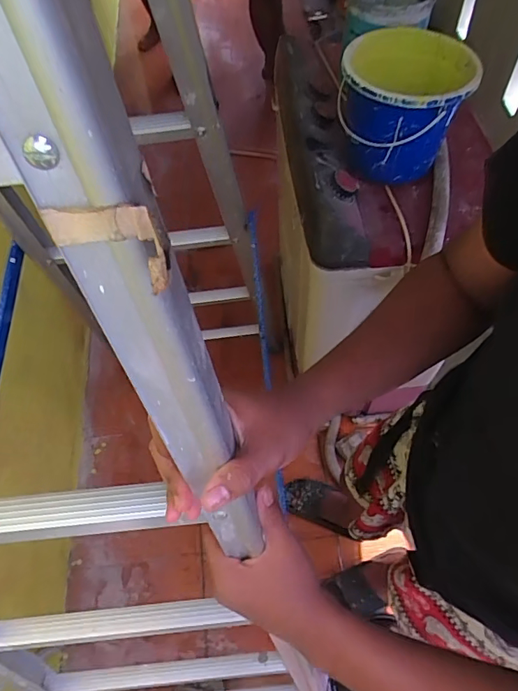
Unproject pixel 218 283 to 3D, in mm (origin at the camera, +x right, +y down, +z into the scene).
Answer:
(-180, -276, 2098)

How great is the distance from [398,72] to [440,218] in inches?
11.19

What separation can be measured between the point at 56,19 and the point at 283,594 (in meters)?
0.424

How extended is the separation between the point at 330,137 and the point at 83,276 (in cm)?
92.0

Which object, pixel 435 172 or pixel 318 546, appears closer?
pixel 435 172

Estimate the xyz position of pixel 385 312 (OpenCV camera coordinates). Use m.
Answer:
(0.119, -0.031, 0.449)

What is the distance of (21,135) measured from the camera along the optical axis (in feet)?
0.545

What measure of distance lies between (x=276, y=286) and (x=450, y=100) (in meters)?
1.338

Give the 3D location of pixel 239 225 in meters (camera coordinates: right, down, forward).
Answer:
(-0.037, -0.229, 0.905)

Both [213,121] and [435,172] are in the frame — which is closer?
[213,121]

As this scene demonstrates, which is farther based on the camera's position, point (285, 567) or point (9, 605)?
point (9, 605)

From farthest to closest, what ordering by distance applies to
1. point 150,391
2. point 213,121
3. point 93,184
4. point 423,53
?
point 423,53 > point 213,121 > point 150,391 > point 93,184

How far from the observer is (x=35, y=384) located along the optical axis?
1158 millimetres

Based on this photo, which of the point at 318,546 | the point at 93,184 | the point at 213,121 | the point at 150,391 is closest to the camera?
the point at 93,184

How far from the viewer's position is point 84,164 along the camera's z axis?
16.8cm

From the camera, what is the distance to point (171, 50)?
536 millimetres

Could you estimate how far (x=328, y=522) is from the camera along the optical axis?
1414 millimetres

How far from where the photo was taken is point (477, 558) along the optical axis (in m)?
0.365

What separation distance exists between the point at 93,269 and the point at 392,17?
3.172 feet

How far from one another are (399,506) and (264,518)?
28.6 centimetres

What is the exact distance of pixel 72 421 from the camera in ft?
4.114

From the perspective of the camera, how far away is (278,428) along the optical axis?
0.352m

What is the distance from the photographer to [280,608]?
0.415 metres
